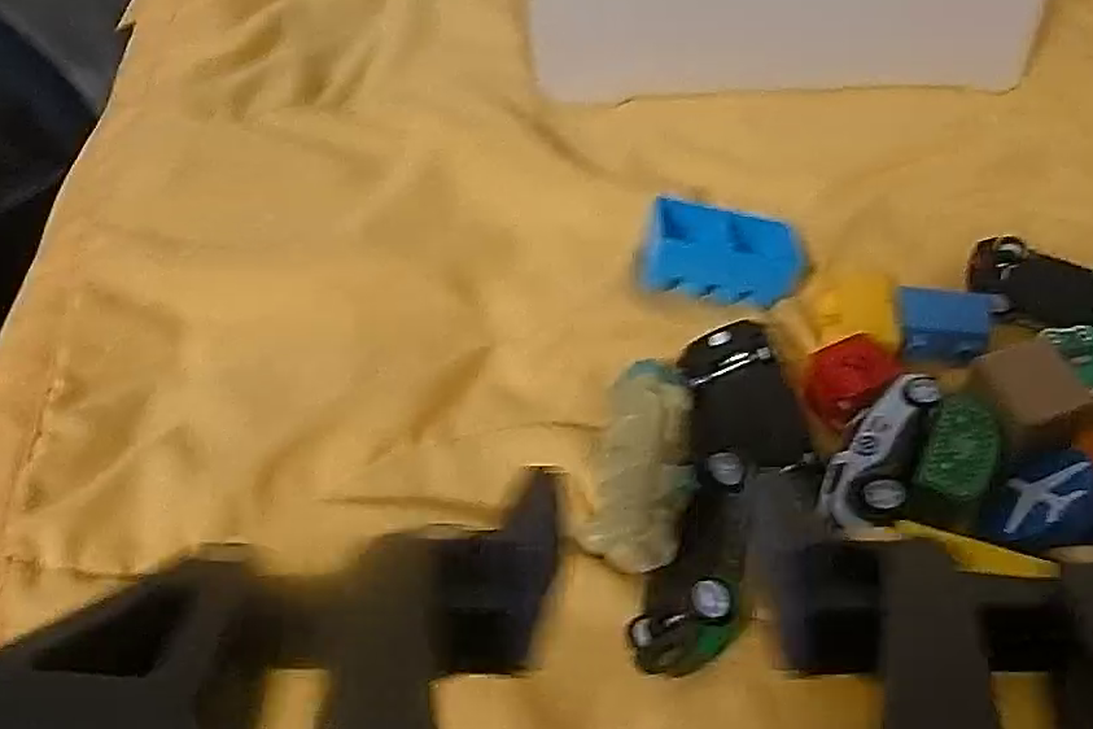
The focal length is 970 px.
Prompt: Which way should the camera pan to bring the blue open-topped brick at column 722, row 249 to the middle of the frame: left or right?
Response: right

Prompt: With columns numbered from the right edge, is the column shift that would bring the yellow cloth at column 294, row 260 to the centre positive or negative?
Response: negative

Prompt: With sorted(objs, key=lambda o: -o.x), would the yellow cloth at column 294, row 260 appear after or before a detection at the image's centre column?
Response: after

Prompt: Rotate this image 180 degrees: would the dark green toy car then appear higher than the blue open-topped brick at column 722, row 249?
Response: yes

